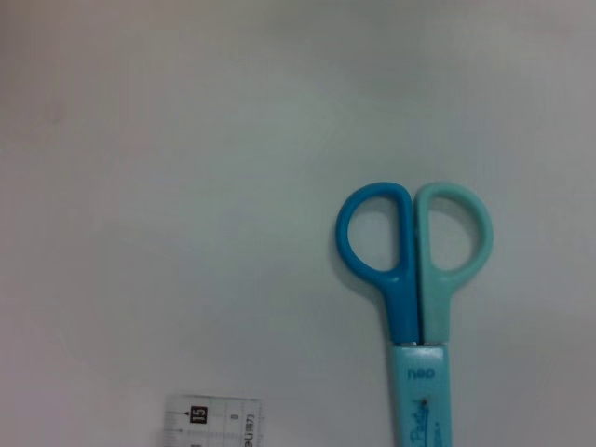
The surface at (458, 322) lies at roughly 19.4 centimeters from the camera.
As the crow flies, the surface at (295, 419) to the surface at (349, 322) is 3.6 centimeters.
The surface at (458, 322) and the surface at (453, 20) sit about 11.0 centimeters from each other.
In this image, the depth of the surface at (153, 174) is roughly 19.9 centimeters.
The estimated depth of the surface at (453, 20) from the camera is 21.1 centimeters.
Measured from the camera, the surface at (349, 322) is 19.3 centimeters away.
